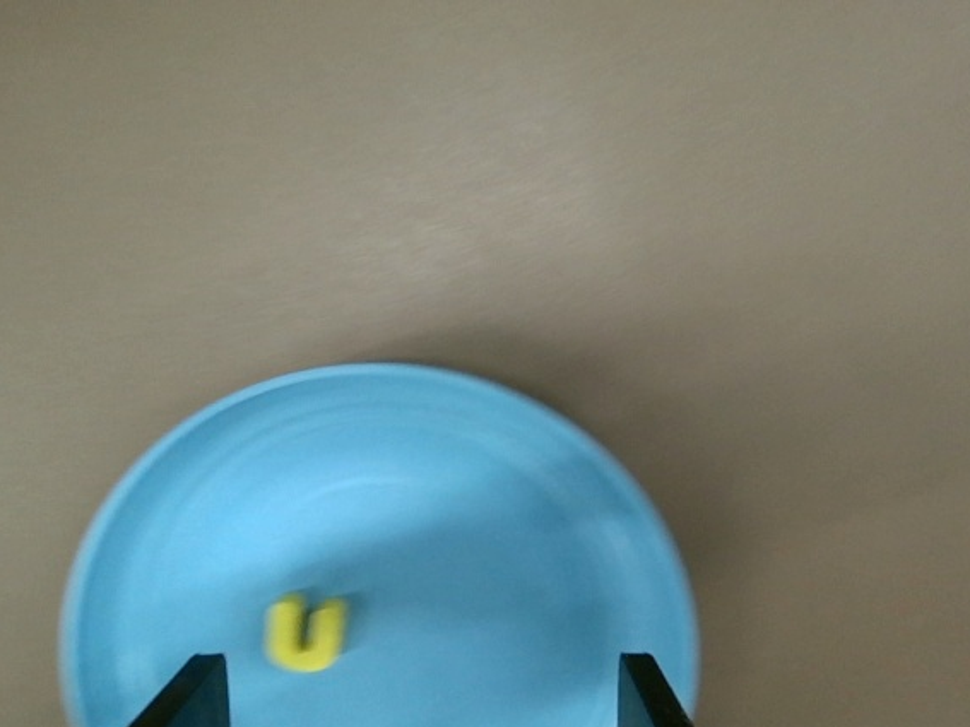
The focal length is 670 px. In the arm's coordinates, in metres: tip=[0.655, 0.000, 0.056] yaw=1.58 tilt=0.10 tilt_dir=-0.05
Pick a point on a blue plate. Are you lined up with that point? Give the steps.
Blue plate: at (498, 560)
Where the gripper would land: (436, 575)
Error right in the picture ≈ 0.020 m
Error up in the picture ≈ 0.005 m
Picture right, in the arm's axes = (cos(yaw), sin(yaw)) = (cos(1.58), sin(1.58)) = (-0.009, 1.000)
Picture up, in the arm's axes = (-sin(yaw), cos(yaw)) = (-1.000, -0.009)
Move = error right × picture right + error up × picture up = 0.020 × (-0.009, 1.000) + 0.005 × (-1.000, -0.009) = (-0.005, 0.020) m
Goal = tip + move = (0.655, 0.000) + (-0.005, 0.020) = (0.650, 0.020) m
Distance to move = √((-0.005)² + 0.020²) = 0.021 m
Lined up (within 0.02 m)? 0.021 ≥ 0.02, so no
